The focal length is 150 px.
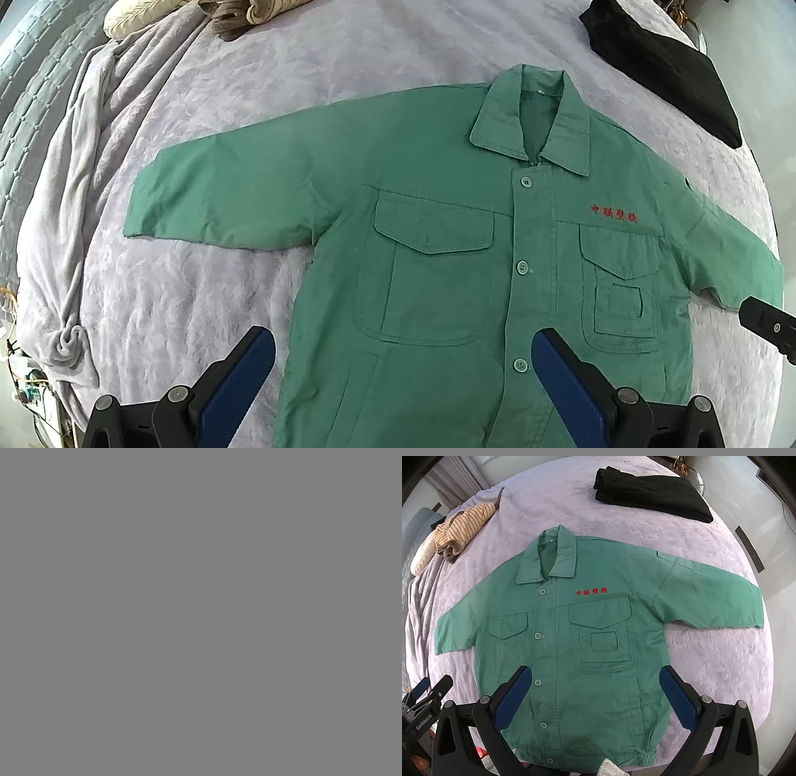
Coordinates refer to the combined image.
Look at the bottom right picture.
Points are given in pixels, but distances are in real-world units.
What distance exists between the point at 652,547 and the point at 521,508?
535mm

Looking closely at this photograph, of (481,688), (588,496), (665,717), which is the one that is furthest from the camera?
(588,496)

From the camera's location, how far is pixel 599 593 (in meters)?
0.311

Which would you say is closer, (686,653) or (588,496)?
(686,653)

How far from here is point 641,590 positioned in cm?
30.1

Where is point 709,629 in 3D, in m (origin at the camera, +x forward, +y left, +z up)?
(0.284, -0.269, -0.015)

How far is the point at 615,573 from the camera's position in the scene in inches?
12.50

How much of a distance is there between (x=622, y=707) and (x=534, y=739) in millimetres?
216

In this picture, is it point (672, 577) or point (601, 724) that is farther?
point (672, 577)

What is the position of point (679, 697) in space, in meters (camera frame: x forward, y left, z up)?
(0.074, -0.052, -0.046)

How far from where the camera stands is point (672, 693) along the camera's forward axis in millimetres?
85

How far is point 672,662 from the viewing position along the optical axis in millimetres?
276

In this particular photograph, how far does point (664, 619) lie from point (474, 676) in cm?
51.5

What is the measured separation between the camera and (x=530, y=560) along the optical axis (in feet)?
1.166

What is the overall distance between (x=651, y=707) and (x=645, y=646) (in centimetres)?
12.1

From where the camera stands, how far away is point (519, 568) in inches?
14.00

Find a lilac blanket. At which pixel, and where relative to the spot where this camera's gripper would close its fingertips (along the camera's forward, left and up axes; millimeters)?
(710, 653), offset (144, -267, -33)

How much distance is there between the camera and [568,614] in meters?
0.309
